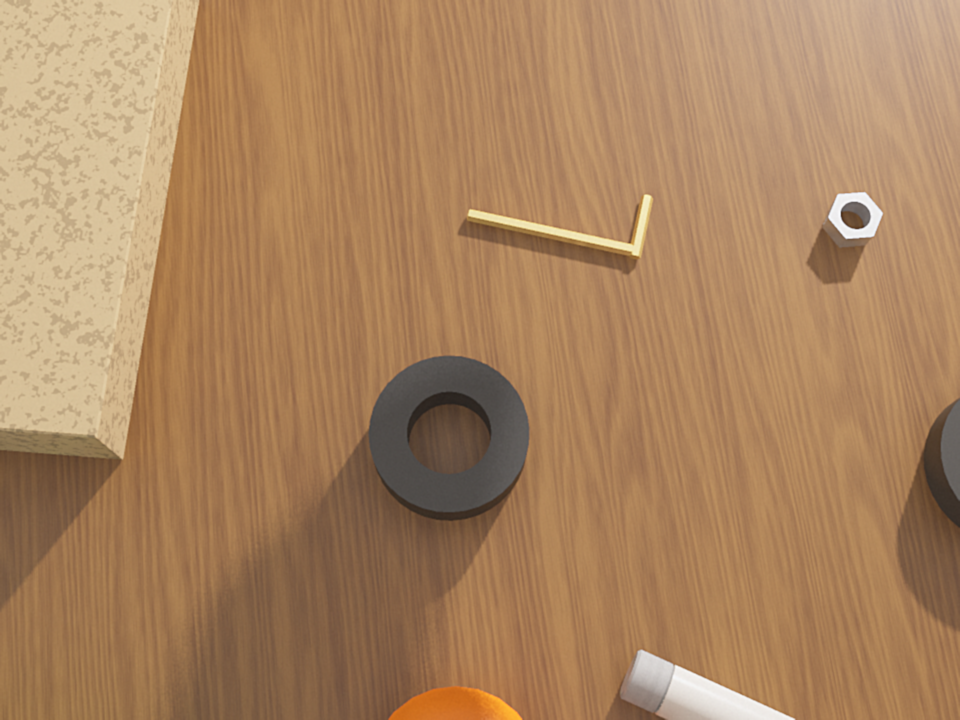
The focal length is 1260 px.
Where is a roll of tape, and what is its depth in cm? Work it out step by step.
Location: (428, 394)
Opposite edges: (430, 517), (466, 357)
Span in pixels = √((466 − 430)² + (517 − 357)²) = 164 px
Physical span ≈ 6.3 cm
Distance = focal length × physical span / span in pixels = 1260 × 6.3 / 164 = 48.4 cm
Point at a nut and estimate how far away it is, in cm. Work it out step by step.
Location: (860, 209)
Opposite edges: (841, 246), (863, 193)
Span in pixels = √((863 − 841)² + (246 − 193)²) = 57 px
Physical span ≈ 2.4 cm
Distance = focal length × physical span / span in pixels = 1260 × 2.4 / 57 = 53.1 cm
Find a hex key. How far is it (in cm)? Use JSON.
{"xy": [573, 236], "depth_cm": 51.6}
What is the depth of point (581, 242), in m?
0.516
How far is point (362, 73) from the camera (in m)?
0.542
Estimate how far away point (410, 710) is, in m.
0.425
